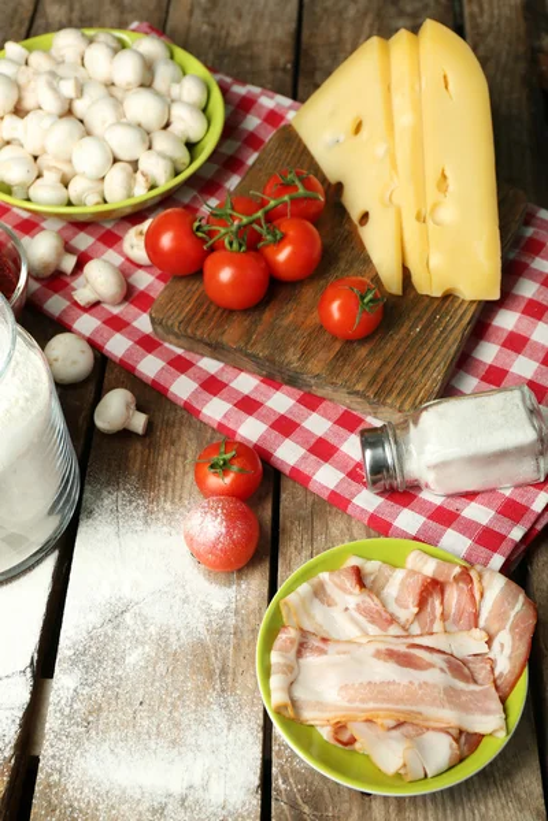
The breadth of the mushroom cap at (x=69, y=359) is about 0.033 m.
The estimated width of the cherry tomato at (x=222, y=534) is 0.042 m.
The true length of the metal shaker lid at (x=381, y=459), not its pixel size, is 0.036 m.
The physical width of the white mushroom at (x=119, y=413) comes out to 0.028 m.
In this image, the depth of the white mushroom at (x=119, y=413) is roughly 0.895 m.
The real width of the green bowl at (x=347, y=758) is roughly 0.133 m.
